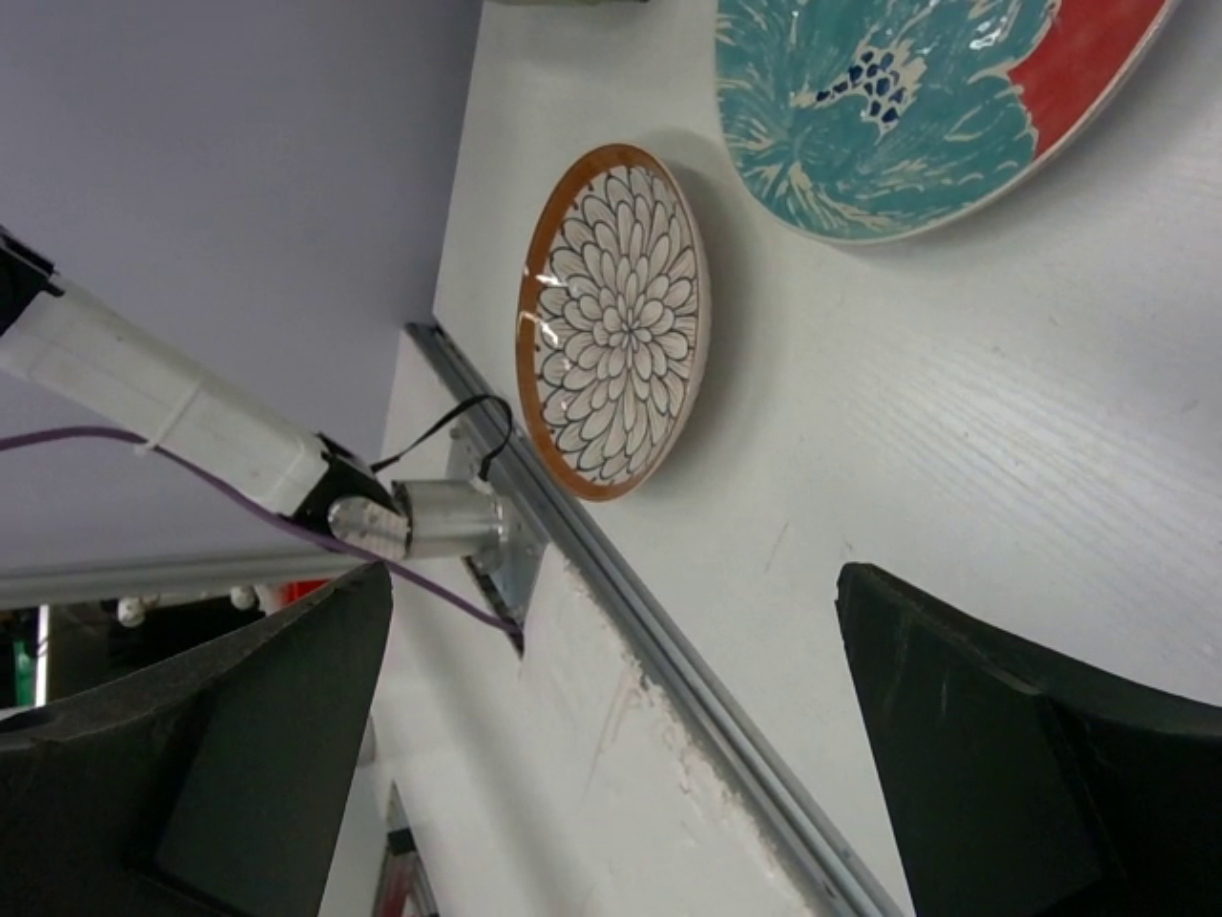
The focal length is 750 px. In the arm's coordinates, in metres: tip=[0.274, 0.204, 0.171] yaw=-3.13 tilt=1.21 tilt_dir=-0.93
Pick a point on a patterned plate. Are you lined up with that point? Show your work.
Patterned plate: pixel (613, 304)
Where the gripper would land if it went straight down: (1074, 534)
Error right in the image ≈ -0.262 m
Error up in the image ≈ 0.126 m
Image right, in the arm's axes = (cos(yaw), sin(yaw)) = (cos(-3.13), sin(-3.13)) = (-1.000, -0.012)
Image up, in the arm's axes = (-sin(yaw), cos(yaw)) = (0.012, -1.000)
Move = error right × image right + error up × image up = -0.262 × (-1.000, -0.012) + 0.126 × (0.012, -1.000) = (0.264, -0.123) m
Target = tip + move = (0.274, 0.204) + (0.264, -0.123) = (0.538, 0.081) m
Distance to move = √(0.264² + (-0.123)²) = 0.291 m
Lined up (within 0.02 m)? 0.291 ≥ 0.02, so no
